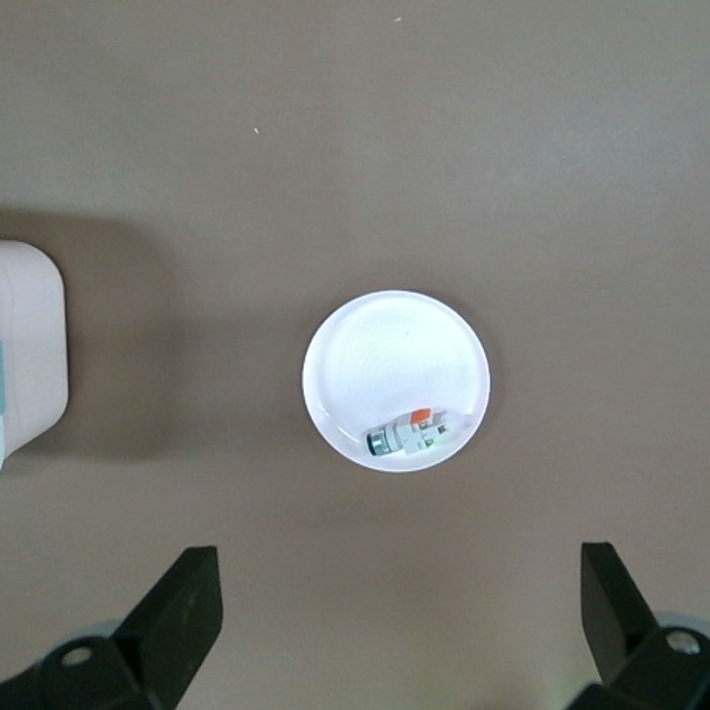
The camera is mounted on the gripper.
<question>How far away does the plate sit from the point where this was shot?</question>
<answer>The camera is 24.1 in from the plate.</answer>
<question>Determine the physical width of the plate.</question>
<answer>About 7.3 in, judging by the image.</answer>
